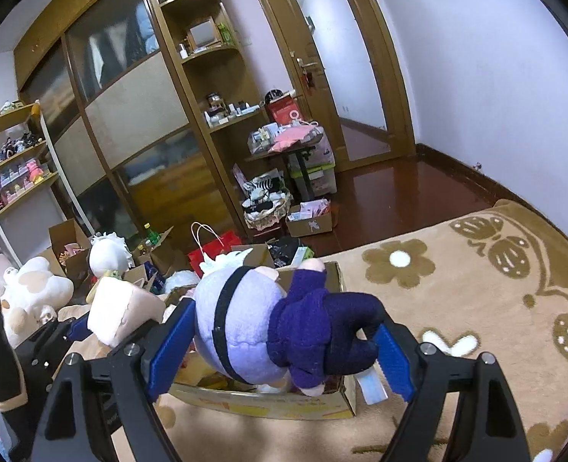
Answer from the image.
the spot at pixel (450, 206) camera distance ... 113.8 cm
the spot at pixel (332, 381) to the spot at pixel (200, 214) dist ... 145.9 cm
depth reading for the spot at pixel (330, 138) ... 174.1 cm
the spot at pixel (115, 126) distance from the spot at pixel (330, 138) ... 154.4 cm
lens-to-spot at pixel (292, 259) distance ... 103.9 cm
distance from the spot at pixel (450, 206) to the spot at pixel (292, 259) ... 99.6 cm
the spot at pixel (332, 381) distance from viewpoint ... 14.3 cm
